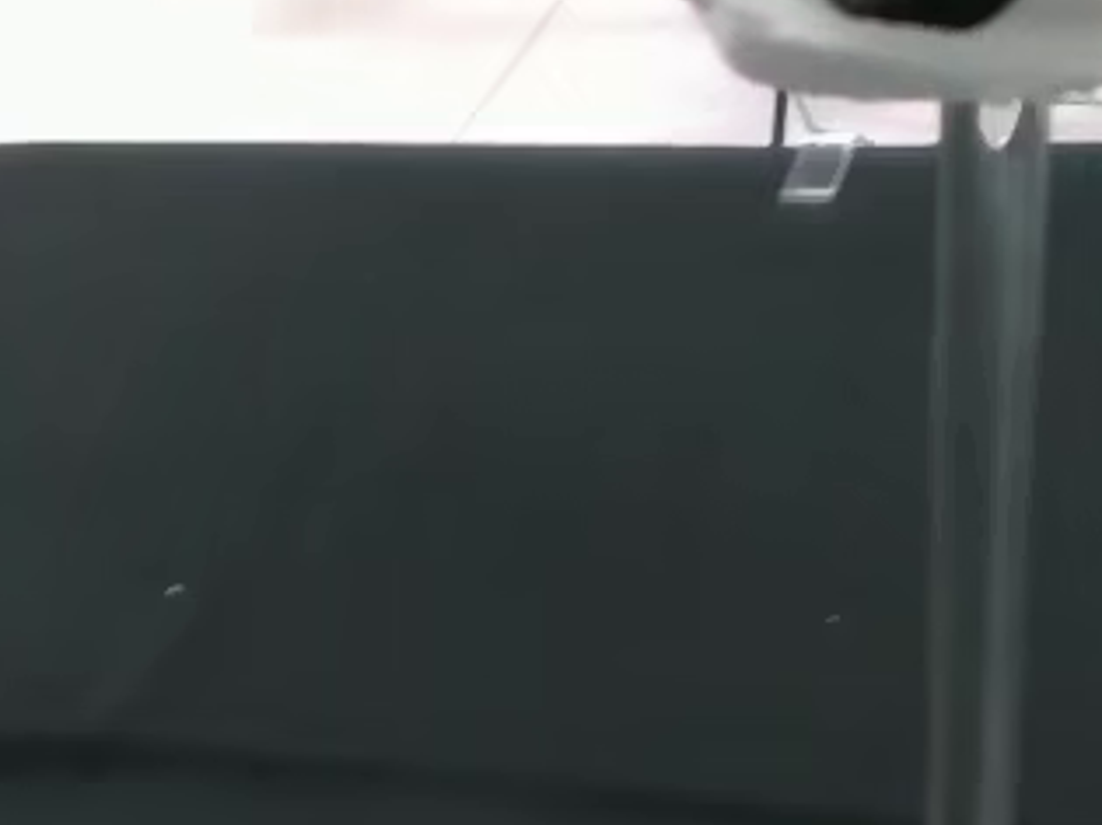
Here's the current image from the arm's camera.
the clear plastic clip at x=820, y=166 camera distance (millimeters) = 722
